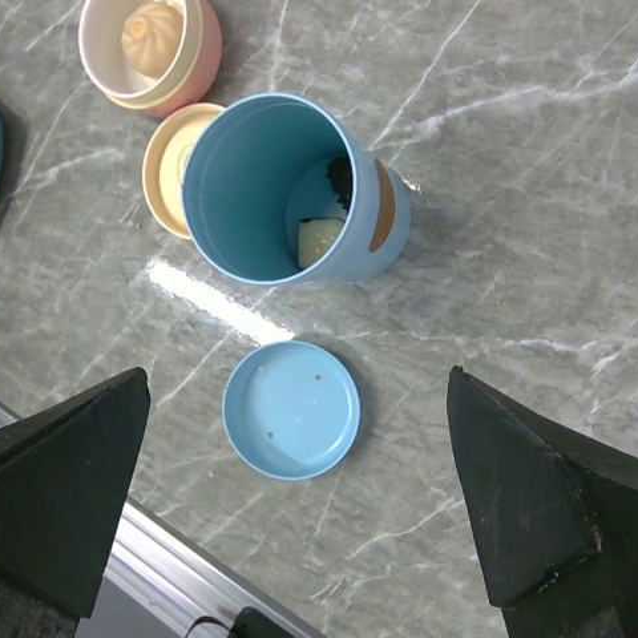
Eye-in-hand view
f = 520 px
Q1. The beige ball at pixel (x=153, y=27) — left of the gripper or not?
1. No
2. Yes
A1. 2

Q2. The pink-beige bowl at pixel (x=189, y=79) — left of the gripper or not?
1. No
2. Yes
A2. 2

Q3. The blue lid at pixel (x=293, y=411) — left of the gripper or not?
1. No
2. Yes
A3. 2

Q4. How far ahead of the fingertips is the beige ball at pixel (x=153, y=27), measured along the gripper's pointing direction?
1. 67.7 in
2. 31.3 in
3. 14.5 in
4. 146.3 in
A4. 3

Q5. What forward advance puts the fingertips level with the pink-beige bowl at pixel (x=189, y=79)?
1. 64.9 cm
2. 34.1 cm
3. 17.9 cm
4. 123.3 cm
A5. 2

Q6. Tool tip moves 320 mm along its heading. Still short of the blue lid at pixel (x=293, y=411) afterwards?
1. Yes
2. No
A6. 2

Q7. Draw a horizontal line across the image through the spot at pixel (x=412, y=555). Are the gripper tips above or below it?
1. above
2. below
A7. 1

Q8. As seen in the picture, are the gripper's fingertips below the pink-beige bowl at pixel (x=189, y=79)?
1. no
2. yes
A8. 2

